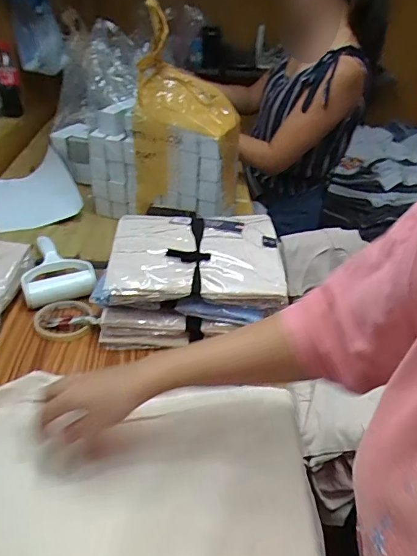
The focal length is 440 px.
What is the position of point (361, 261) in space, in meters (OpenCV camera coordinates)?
(0.139, -0.015, 0.396)

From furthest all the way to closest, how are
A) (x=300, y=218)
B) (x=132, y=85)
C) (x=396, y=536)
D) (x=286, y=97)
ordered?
(x=300, y=218) → (x=286, y=97) → (x=132, y=85) → (x=396, y=536)

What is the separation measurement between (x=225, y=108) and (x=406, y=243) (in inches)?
23.54

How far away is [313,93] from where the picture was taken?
3.202 feet

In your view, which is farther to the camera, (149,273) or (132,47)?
(132,47)

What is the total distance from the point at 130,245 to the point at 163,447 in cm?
29.4

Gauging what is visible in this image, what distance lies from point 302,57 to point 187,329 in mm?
885

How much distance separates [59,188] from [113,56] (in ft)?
1.020

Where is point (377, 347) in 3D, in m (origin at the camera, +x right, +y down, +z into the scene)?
(0.142, 0.059, 0.369)

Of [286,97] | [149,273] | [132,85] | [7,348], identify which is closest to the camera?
[149,273]

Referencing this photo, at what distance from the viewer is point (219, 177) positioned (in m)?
0.798

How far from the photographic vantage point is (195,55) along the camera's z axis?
1.954 meters

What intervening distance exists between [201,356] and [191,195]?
18.58 inches

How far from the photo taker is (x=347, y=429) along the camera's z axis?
841 mm

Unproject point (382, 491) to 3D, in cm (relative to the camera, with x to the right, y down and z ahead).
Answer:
(10.4, 12.8, 26.4)

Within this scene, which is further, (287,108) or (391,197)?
(391,197)

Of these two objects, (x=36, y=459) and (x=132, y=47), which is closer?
(x=36, y=459)

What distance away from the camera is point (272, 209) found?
3.859 feet

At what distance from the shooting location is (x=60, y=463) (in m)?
0.500

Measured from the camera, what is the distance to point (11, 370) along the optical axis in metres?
0.690

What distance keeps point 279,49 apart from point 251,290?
1.926m

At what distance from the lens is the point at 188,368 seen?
1.462ft

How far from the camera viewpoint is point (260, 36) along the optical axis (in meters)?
2.034
